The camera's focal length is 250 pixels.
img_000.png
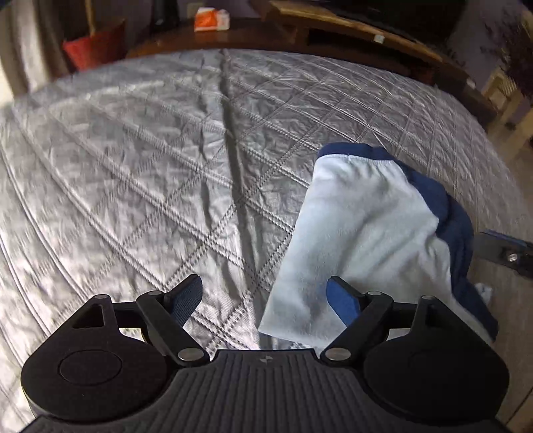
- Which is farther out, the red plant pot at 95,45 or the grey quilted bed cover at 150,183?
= red plant pot
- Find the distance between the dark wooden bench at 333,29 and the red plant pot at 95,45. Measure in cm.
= 83.1
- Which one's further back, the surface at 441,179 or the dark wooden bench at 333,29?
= dark wooden bench at 333,29
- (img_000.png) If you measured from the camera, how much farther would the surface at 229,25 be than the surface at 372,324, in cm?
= 64.4
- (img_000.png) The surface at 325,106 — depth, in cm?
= 30.2
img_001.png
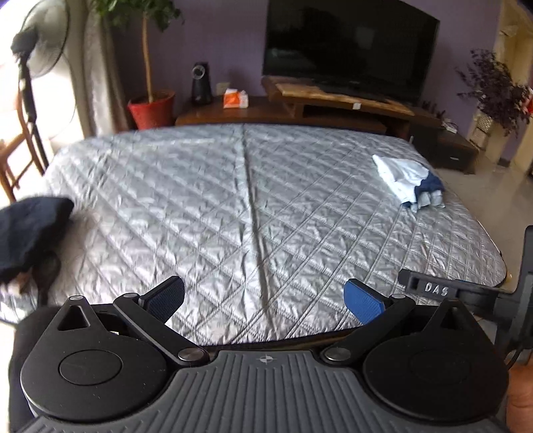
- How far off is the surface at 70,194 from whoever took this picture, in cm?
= 47.8
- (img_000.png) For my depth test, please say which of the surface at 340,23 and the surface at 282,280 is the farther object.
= surface at 340,23
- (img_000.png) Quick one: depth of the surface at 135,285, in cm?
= 16.1
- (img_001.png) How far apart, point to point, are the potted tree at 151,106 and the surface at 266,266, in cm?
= 104.2
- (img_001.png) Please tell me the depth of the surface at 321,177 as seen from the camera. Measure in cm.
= 58.0
